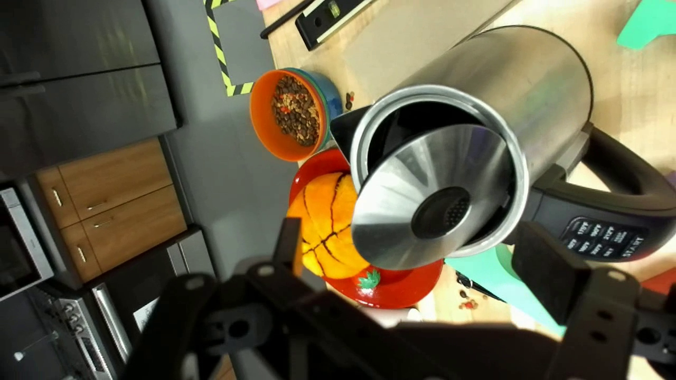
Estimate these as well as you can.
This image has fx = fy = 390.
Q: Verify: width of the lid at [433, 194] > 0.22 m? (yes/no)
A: no
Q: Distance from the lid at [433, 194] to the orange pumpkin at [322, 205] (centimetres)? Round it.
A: approximately 30 cm
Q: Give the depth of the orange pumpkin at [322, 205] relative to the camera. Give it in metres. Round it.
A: approximately 0.49 m
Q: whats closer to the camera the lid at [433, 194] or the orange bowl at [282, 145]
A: the lid
